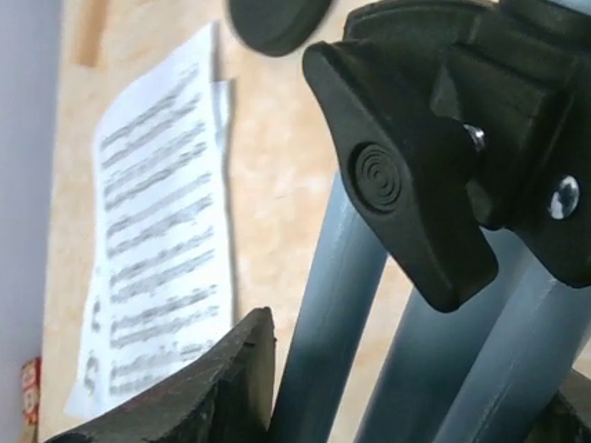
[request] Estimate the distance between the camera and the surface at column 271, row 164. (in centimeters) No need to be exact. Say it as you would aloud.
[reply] forty-two centimetres
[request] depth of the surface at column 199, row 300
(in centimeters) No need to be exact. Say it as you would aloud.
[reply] forty-seven centimetres
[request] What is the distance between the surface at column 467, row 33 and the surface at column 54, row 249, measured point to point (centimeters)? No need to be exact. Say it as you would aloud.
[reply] sixty-eight centimetres
